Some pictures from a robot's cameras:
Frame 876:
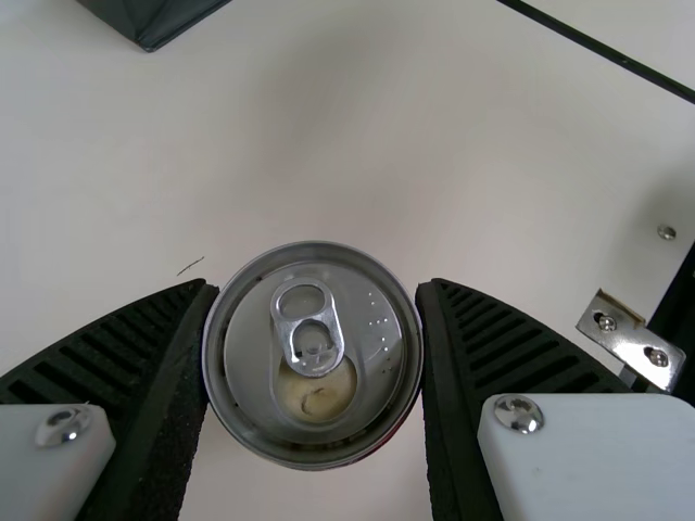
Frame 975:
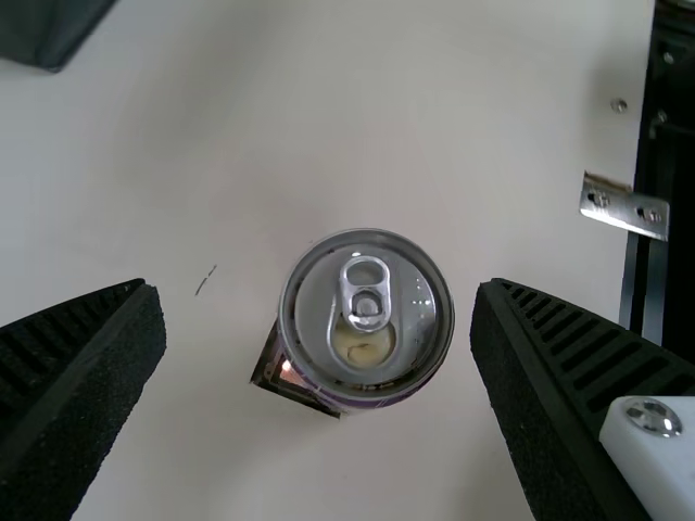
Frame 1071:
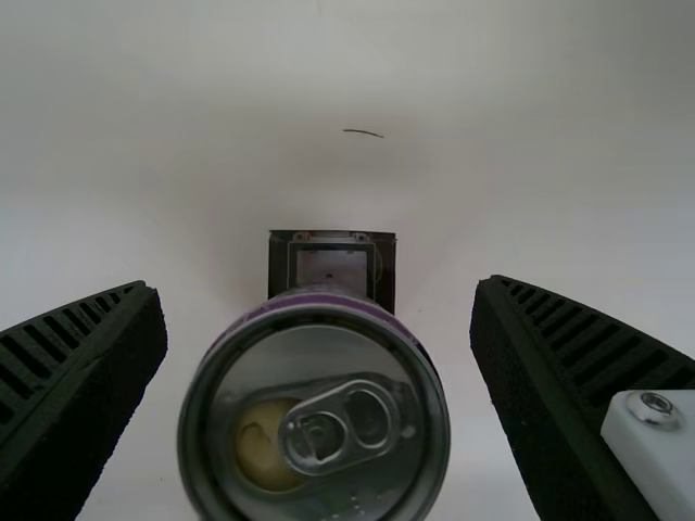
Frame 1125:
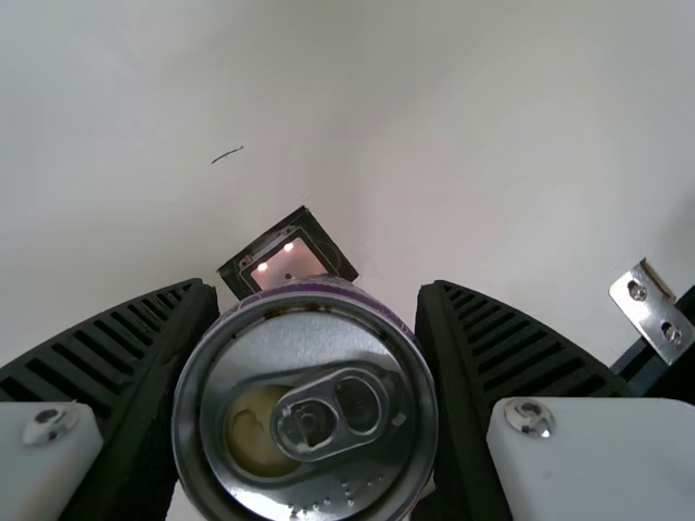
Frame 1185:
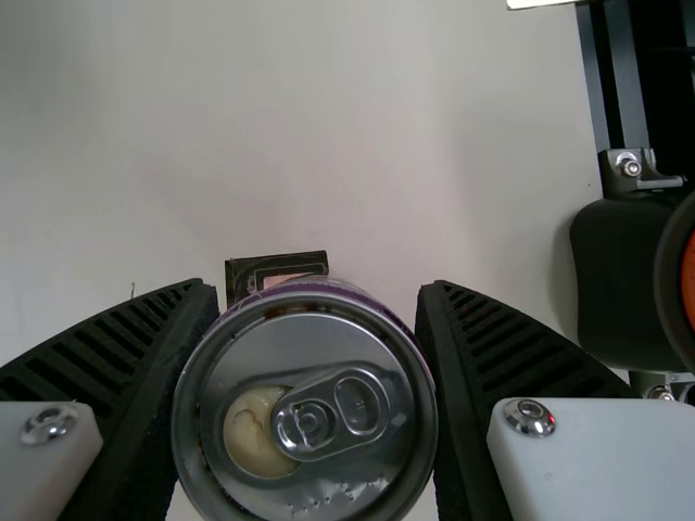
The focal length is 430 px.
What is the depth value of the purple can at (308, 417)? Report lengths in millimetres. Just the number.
89
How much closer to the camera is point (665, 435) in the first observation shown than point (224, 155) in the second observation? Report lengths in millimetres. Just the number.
259
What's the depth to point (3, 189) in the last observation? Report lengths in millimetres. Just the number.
246
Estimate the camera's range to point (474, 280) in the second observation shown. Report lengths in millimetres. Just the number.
297
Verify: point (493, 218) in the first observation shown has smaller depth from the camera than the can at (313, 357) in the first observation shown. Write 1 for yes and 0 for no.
0
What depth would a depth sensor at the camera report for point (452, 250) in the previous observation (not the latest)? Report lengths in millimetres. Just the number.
286
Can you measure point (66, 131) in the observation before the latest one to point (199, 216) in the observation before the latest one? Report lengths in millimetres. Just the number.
98
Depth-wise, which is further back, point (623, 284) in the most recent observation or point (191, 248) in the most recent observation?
point (191, 248) in the most recent observation
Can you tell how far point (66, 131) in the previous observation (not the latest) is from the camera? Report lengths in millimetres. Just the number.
263
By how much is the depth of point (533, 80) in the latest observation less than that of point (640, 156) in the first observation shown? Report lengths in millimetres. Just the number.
111
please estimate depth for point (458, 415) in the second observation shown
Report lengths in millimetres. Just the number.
265
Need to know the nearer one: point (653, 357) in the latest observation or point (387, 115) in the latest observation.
point (653, 357) in the latest observation
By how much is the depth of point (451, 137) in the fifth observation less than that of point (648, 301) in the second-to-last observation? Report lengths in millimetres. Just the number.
55
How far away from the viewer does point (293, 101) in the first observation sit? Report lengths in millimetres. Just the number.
367
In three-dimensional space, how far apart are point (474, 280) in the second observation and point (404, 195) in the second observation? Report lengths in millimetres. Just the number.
80
